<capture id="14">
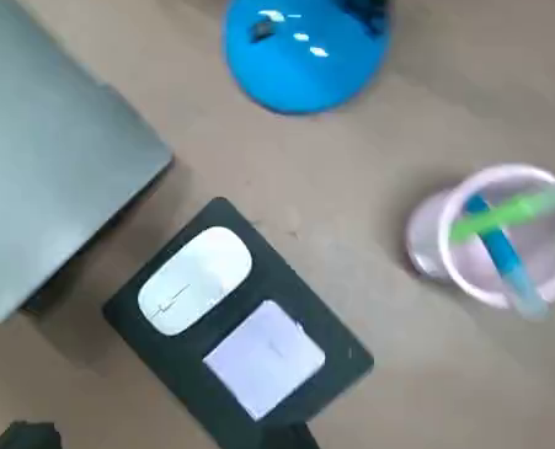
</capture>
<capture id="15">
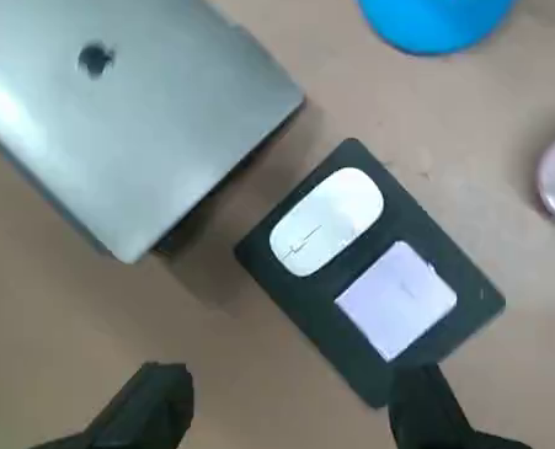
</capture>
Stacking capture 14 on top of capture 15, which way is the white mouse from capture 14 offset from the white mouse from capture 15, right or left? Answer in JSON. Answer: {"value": "left"}
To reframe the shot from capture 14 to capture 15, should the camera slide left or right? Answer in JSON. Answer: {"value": "left"}
